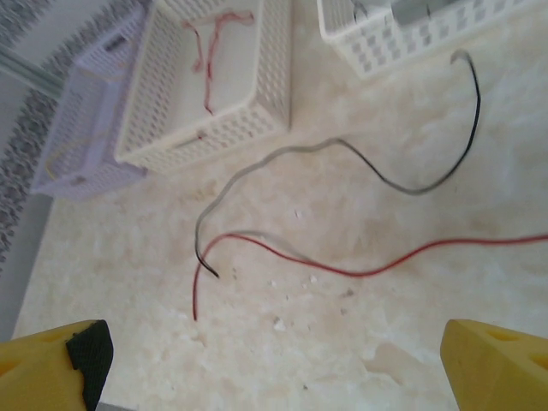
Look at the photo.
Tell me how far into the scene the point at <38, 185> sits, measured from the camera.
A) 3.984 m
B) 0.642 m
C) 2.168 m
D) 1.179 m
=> B)
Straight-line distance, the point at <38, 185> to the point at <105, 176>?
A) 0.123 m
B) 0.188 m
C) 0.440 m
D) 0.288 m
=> B)
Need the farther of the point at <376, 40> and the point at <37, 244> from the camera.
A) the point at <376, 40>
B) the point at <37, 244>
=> B)
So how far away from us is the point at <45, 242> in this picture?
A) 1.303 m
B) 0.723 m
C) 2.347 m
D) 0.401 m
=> B)
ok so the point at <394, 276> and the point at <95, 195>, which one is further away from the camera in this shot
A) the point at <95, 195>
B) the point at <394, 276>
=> A)
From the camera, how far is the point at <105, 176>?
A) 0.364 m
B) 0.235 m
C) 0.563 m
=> C)
